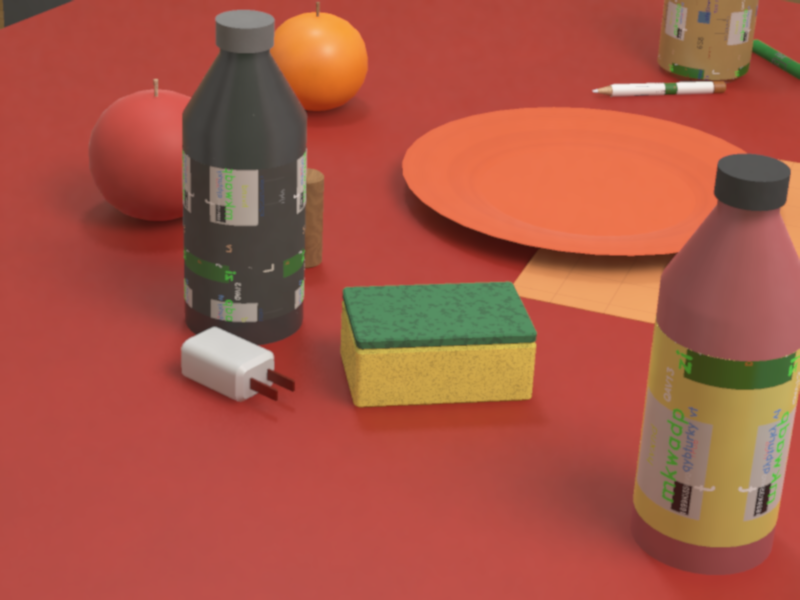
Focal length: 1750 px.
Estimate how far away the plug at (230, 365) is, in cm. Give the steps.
Actual size: about 4.9 cm
Edge pixels: (183, 344), (271, 384)
Apparent size = sqrt((271 - 183)^2 + (384 - 344)^2) = 97 px
Distance = focal length * actual size / apparent size = 1750 * 4.9 / 97 = 88.4 cm
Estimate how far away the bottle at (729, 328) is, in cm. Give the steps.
Actual size: about 18.7 cm
Edge pixels: (700, 573), (751, 154)
Apparent size = sqrt((751 - 700)^2 + (573 - 154)^2) = 422 px
Distance = focal length * actual size / apparent size = 1750 * 18.7 / 422 = 77.5 cm
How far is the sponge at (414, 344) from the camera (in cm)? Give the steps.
Actual size: about 10.2 cm
Edge pixels: (341, 347), (534, 341)
Apparent size = sqrt((534 - 341)^2 + (347 - 341)^2) = 193 px
Distance = focal length * actual size / apparent size = 1750 * 10.2 / 193 = 92.5 cm
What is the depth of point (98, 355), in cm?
92.3
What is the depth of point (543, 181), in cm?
114.7
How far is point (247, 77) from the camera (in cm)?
88.6
